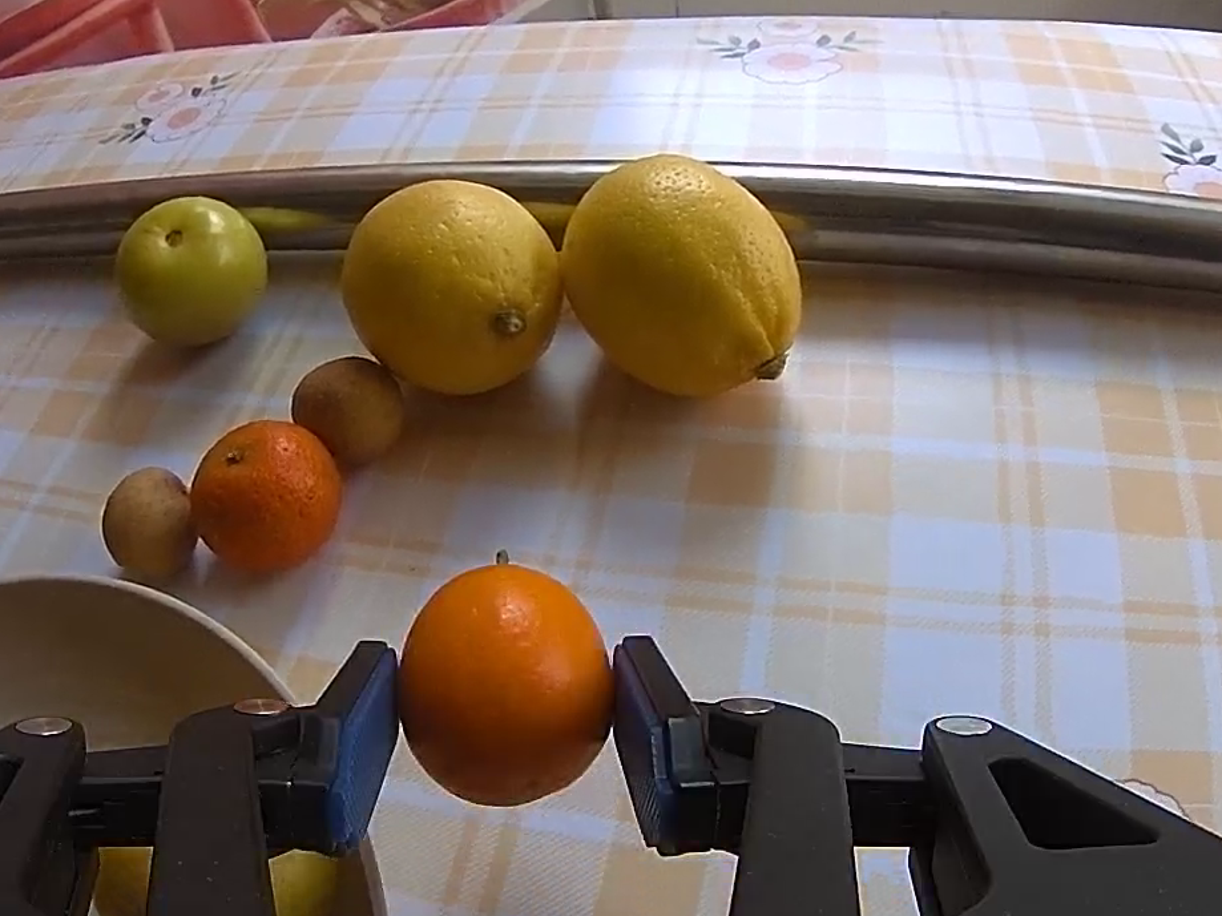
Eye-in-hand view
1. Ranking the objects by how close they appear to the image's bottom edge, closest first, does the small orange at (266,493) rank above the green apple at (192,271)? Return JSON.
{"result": "yes"}
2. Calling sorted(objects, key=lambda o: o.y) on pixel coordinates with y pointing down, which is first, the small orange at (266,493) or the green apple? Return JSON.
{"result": "the green apple"}
